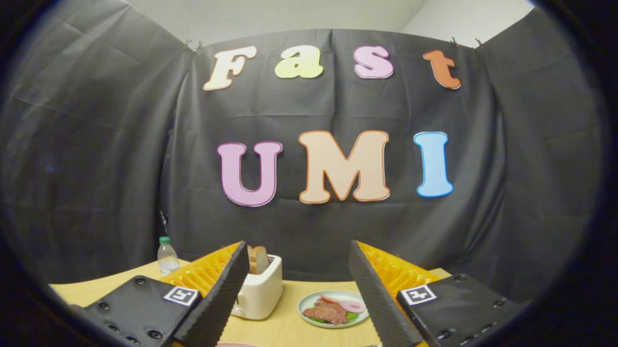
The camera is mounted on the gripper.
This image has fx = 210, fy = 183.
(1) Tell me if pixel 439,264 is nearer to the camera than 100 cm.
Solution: yes
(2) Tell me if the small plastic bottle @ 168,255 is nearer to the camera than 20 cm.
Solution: no
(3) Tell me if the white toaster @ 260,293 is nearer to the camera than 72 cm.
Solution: yes
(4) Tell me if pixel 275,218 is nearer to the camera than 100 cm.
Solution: yes
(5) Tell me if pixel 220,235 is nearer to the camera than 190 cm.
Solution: yes
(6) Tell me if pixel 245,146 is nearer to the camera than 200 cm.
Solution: yes
